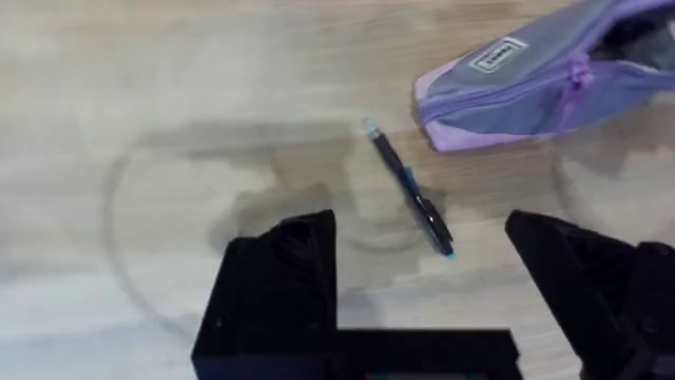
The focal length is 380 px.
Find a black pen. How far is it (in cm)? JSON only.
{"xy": [427, 212], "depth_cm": 34.7}
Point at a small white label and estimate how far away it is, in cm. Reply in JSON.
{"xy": [507, 49], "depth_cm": 29.8}
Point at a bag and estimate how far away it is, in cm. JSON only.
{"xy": [580, 67], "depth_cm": 25.7}
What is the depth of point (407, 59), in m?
0.34
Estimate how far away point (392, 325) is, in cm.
35.7
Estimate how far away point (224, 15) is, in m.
0.31
